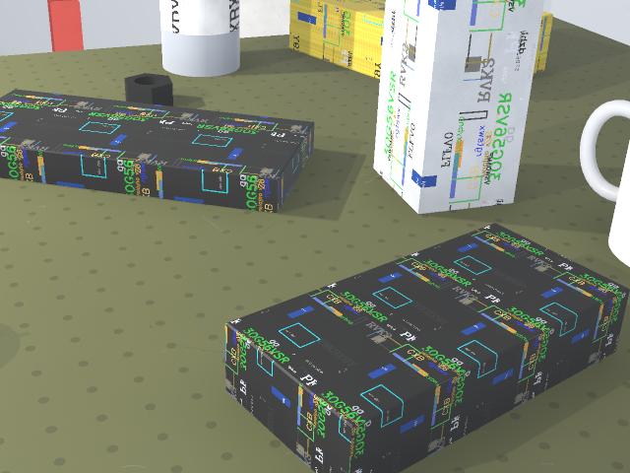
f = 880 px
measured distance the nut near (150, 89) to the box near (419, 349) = 44 cm.
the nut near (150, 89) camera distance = 75 cm.
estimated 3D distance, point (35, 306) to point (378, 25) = 48 cm.
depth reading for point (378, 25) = 84 cm.
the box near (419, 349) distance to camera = 38 cm.
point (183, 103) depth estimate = 77 cm.
